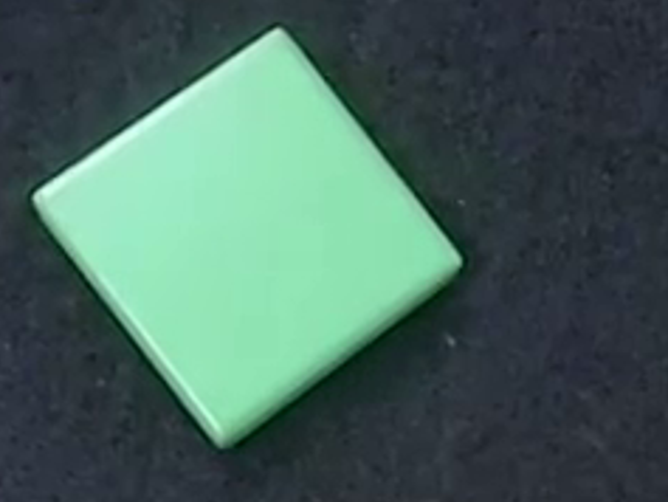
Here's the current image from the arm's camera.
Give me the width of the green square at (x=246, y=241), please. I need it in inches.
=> roughly 1.4 inches
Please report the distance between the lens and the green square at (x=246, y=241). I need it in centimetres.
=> roughly 14.4 centimetres
